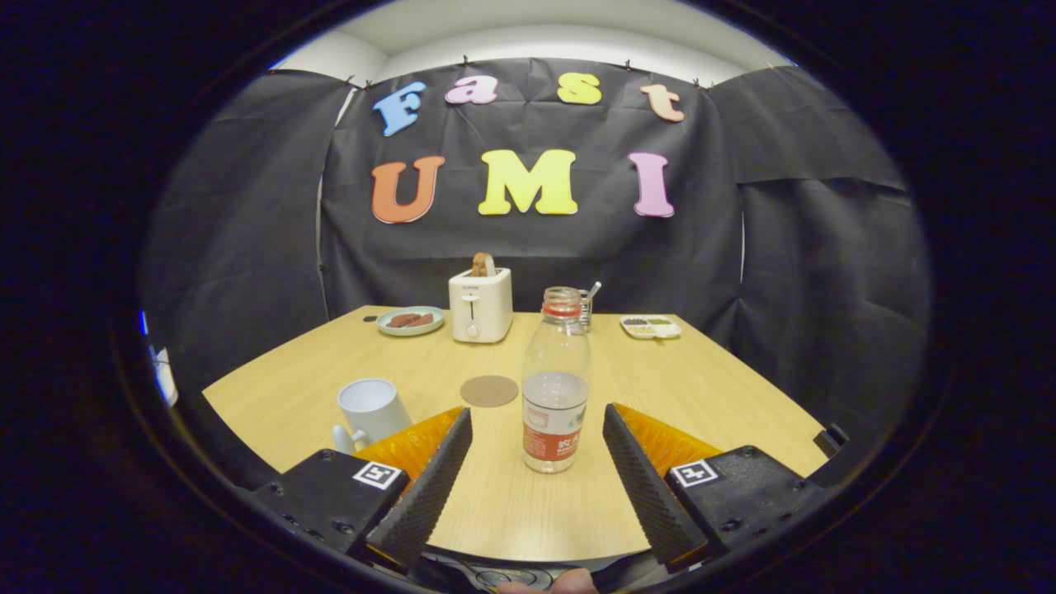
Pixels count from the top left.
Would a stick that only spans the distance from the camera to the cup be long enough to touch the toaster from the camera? No.
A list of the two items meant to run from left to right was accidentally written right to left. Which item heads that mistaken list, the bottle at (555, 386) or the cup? The bottle.
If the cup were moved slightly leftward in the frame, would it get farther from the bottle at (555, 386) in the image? Yes.
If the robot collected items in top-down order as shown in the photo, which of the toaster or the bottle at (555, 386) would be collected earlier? The toaster.
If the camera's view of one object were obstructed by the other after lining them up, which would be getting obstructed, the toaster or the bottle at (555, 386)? The toaster.
